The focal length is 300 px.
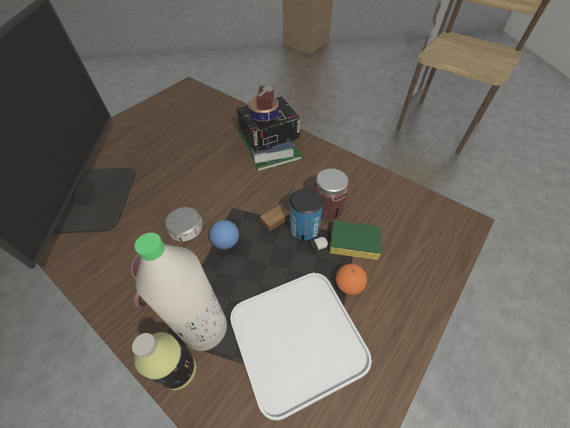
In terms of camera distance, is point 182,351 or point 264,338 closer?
point 182,351

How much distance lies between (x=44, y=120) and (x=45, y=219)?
20.9 centimetres

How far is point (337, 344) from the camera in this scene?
57.9cm

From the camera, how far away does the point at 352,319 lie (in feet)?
2.01

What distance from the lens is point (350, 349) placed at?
1.882 ft

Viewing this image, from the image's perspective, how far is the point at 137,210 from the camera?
0.79m

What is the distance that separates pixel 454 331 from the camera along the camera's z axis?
3.873 feet

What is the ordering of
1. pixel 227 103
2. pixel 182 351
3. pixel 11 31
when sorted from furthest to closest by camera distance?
pixel 227 103
pixel 11 31
pixel 182 351

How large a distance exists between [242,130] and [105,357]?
3.226 ft

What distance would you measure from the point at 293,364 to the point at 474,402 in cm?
87.2

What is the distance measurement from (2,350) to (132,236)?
0.93 meters

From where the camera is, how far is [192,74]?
7.942 feet

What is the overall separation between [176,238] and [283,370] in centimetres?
37.8

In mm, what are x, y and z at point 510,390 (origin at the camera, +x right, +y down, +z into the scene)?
(785, 614, 1056)

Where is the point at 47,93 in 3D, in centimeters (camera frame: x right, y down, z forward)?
(-51.0, -25.8, 65.1)

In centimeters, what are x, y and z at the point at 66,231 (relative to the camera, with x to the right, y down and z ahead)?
(-53.4, 4.3, 74.2)

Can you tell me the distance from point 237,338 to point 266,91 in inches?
24.01

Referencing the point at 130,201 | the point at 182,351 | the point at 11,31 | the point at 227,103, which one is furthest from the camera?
the point at 227,103

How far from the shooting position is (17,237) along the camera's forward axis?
1.840 ft

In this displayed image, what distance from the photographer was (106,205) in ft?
2.59

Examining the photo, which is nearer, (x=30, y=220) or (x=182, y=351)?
(x=182, y=351)

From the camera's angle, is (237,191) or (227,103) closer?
(237,191)

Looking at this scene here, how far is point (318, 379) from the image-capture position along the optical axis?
0.54 metres
